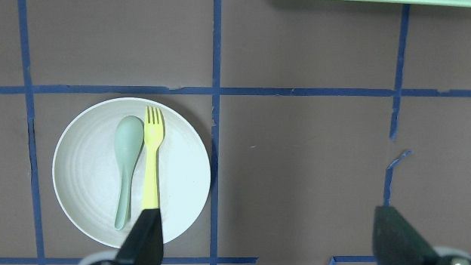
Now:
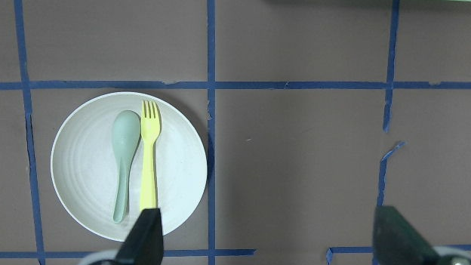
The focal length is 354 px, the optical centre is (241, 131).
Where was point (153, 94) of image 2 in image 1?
[157, 100]
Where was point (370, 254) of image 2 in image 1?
[374, 263]
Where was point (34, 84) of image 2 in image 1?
[37, 89]
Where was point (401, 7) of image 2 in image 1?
[412, 13]
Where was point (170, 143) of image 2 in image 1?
[173, 150]
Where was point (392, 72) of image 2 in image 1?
[400, 80]
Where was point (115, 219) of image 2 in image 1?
[116, 226]
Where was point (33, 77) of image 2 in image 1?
[36, 81]
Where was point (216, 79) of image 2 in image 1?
[221, 85]
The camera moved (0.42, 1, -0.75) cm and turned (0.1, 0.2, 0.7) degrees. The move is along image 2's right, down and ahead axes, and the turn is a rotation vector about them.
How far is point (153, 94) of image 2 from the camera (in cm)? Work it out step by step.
Same point in image 1: (157, 100)
Lens distortion: small
Corrected for the turn = (157, 100) rotated by (-0.1, -0.2, -0.7) degrees = (155, 102)
Shift in y = 102 - 94 = 8 px, too small to triangulate
Estimated depth ≈ 46.0 cm
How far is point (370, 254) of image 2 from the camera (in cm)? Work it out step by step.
Same point in image 1: (374, 263)
Lens distortion: small
Corrected for the turn = (374, 263) rotated by (-0.1, -0.2, -0.7) degrees = (374, 262)
Shift in y = 262 - 254 = 8 px, too small to triangulate
Estimated depth ≈ 51.1 cm
